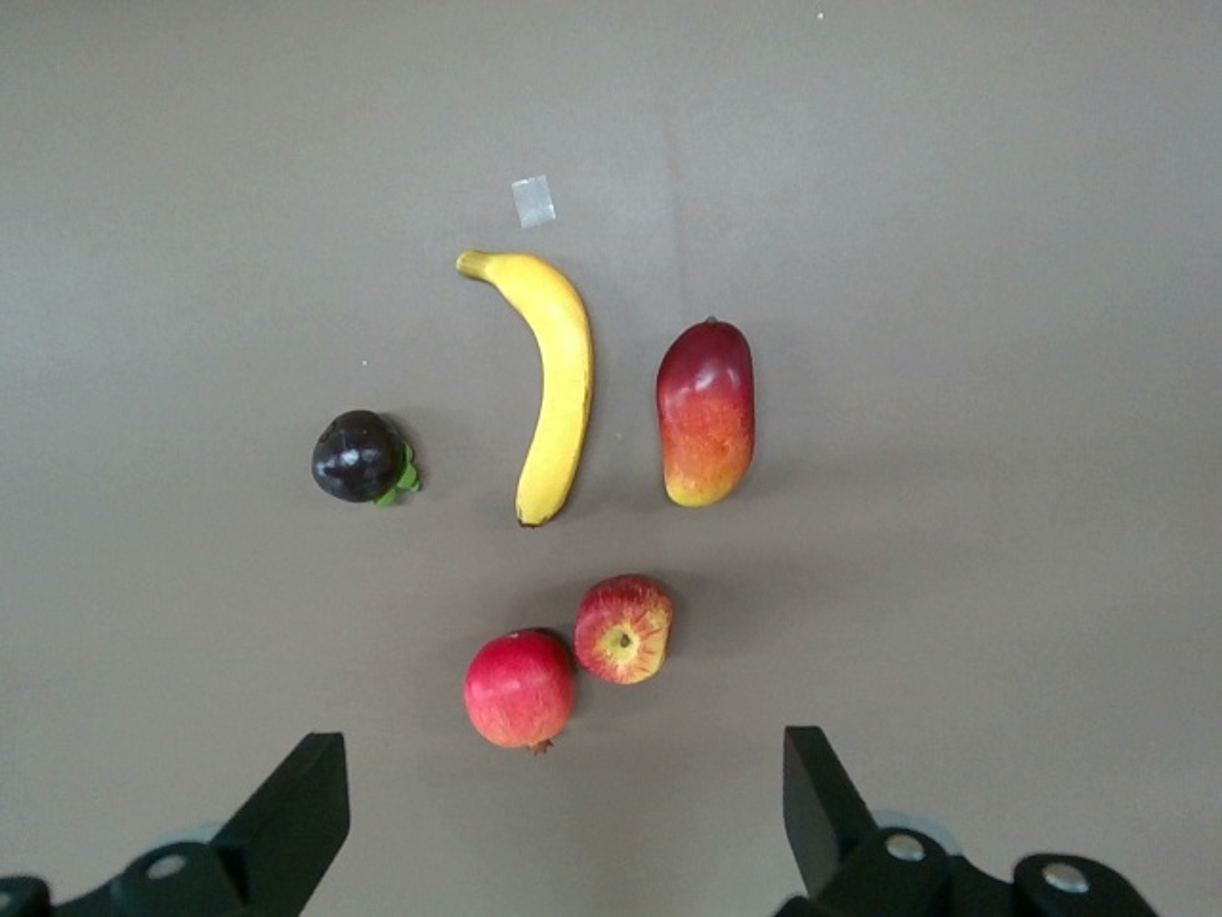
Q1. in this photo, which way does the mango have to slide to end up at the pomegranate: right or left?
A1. Left.

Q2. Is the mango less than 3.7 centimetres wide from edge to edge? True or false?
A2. False.

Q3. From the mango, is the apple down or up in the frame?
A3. Down.

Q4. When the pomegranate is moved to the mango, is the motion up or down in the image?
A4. Up.

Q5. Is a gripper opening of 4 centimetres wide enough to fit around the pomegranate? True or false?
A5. False.

